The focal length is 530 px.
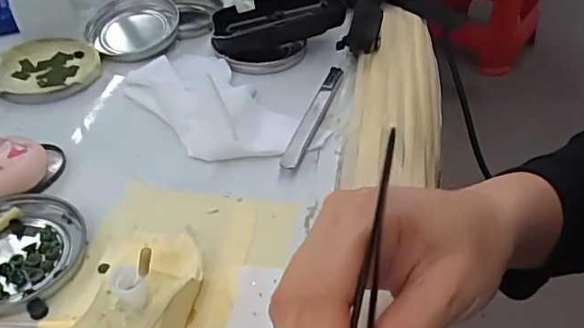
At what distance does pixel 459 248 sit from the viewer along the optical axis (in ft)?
0.659

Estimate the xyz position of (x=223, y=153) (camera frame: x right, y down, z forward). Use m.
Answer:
(-0.044, -0.006, 0.352)

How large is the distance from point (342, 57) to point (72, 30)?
9.18 inches

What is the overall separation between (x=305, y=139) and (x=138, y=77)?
143 mm

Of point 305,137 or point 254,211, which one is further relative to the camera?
point 305,137

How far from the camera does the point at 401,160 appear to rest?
0.352 m

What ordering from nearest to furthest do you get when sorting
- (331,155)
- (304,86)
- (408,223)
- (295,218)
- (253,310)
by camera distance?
(408,223), (253,310), (295,218), (331,155), (304,86)

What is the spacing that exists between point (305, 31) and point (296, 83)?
1.98 inches

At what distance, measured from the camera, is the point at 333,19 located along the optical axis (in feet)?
1.429

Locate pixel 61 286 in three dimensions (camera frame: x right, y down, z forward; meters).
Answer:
(-0.118, 0.064, 0.278)

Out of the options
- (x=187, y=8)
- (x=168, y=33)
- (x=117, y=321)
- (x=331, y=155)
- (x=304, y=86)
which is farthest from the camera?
(x=187, y=8)

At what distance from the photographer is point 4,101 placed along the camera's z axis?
398 millimetres

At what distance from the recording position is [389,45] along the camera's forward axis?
1.478 feet

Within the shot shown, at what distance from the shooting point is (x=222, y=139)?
0.357m

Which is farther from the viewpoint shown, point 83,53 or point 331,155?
point 83,53

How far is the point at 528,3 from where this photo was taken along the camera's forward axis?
182.5 centimetres

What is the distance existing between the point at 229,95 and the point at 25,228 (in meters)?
0.159

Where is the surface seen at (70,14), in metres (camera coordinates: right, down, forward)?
(-0.186, -0.126, 0.466)

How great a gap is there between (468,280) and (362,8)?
0.325m

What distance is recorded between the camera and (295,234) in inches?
12.06

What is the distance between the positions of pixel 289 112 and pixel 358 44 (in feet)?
0.313

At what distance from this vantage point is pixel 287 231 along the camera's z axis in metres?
0.307

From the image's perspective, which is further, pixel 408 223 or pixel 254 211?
pixel 254 211
